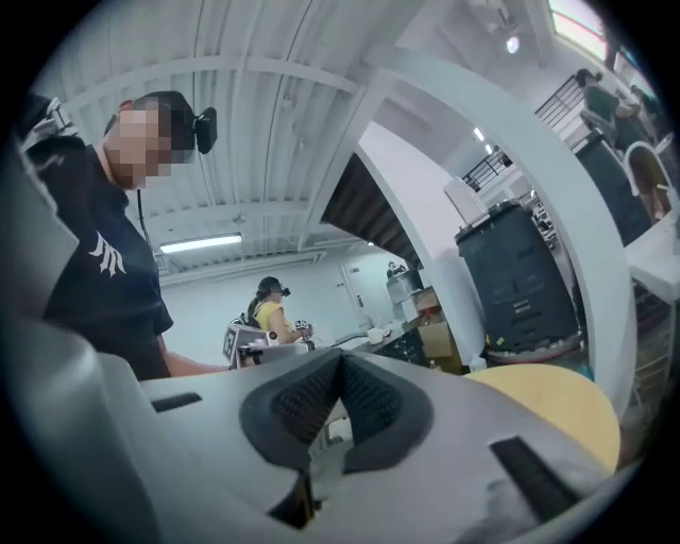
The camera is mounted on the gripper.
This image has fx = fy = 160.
[INFO] distance camera to point (306, 160): 5.4 ft
[INFO] relative depth point (240, 222) wrt point (457, 255): 1.6 ft
[INFO] which nearer point (317, 205) vs point (349, 293): point (317, 205)
[INFO] lens-to-point (303, 302) distance: 10.7 ft
